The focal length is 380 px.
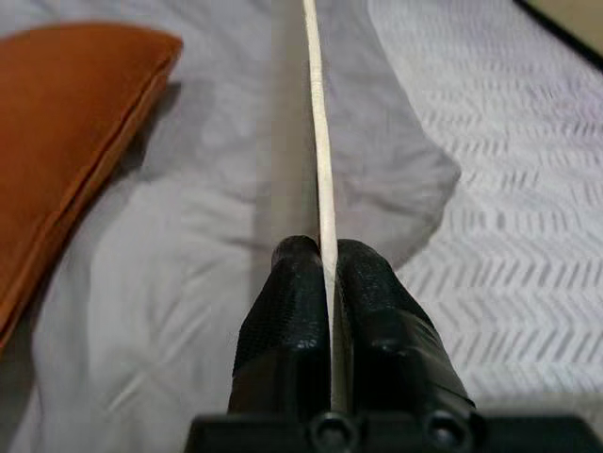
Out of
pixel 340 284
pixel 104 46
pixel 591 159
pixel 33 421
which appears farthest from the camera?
pixel 591 159

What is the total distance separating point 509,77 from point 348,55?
298 mm

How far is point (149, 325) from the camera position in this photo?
0.272m

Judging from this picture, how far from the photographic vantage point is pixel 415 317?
0.228 feet

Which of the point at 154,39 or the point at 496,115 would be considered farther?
the point at 496,115

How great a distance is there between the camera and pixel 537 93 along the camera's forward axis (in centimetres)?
65.1

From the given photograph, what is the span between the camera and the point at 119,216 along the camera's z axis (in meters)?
0.321

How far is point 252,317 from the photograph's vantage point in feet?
0.235

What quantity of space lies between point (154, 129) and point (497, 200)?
0.436 meters

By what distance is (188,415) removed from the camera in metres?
0.271

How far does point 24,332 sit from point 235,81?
42.9 cm

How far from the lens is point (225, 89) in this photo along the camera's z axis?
1.803 feet

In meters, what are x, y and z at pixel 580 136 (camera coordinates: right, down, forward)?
(0.428, -0.132, 0.574)

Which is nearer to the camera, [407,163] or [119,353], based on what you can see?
[119,353]

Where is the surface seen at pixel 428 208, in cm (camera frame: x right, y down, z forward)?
(14.1, -1.6, 41.8)

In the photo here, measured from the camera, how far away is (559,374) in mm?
347

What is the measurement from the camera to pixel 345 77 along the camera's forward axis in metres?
0.603

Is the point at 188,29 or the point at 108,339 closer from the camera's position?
the point at 108,339

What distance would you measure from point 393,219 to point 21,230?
0.312 meters

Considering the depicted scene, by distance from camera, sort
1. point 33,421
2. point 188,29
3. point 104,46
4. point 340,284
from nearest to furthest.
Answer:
point 340,284 < point 33,421 < point 104,46 < point 188,29

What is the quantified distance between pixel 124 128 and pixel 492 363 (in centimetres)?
40.6

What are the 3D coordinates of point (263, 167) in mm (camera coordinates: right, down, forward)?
(-42, -64, 439)

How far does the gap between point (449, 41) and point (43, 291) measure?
804mm
